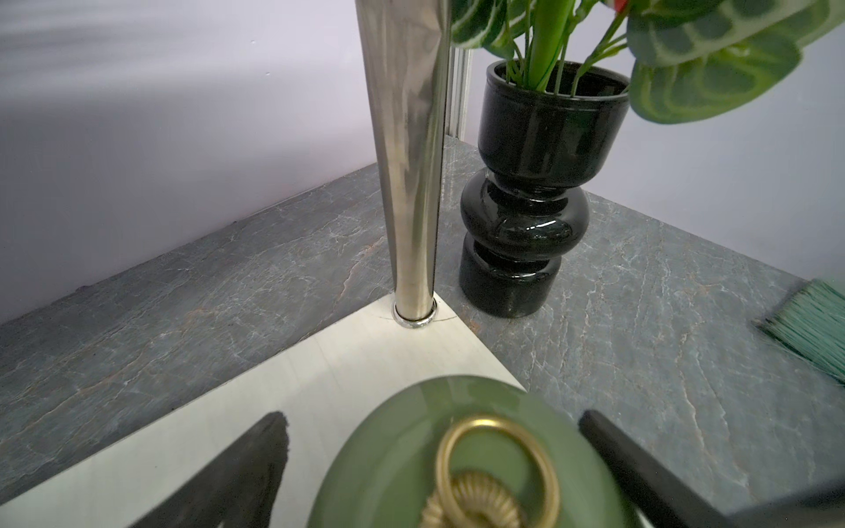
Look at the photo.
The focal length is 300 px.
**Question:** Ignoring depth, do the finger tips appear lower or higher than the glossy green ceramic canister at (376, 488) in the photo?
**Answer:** Higher

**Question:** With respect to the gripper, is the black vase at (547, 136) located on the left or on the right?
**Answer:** Right

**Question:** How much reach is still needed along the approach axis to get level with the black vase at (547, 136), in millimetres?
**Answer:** Roughly 128 mm

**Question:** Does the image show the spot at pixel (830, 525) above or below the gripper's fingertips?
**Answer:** Below

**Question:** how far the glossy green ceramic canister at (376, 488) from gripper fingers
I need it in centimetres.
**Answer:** Roughly 3.5 cm

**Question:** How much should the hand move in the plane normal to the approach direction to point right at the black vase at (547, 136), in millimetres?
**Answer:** Right 73 mm; up 70 mm

